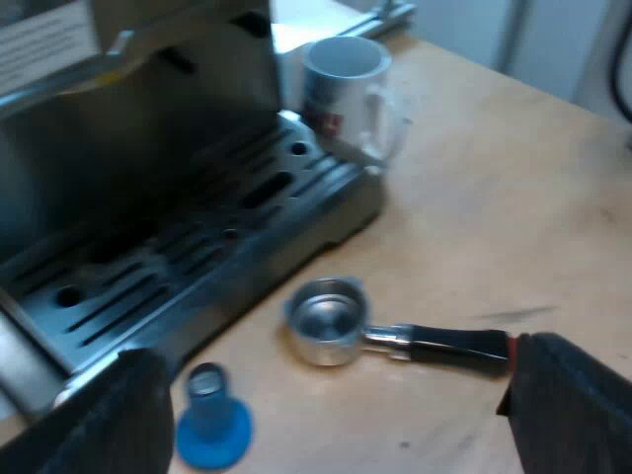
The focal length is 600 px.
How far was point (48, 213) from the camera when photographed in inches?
16.97

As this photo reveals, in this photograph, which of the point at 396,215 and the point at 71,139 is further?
the point at 396,215

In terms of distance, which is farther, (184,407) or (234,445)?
(184,407)

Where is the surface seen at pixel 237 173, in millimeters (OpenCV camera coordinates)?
(-73, -66, 503)

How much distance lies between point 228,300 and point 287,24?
51.9cm

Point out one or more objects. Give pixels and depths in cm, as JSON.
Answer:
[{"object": "tabletop", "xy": [513, 197], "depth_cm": 57.8}]

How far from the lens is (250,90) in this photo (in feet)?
1.727

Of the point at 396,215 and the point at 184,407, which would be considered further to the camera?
the point at 396,215

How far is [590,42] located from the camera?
2.272 ft

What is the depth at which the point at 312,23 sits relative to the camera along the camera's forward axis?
2.693ft

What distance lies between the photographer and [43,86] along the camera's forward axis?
0.851 ft

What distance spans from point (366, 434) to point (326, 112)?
30.6 centimetres

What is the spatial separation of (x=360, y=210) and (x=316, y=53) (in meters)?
0.173

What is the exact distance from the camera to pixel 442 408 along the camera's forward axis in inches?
16.40

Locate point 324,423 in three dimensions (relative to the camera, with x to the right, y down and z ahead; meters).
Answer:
(0.000, 0.116, 0.407)

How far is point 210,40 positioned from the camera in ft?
1.533

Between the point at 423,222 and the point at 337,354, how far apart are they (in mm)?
179

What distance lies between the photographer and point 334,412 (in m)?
0.413
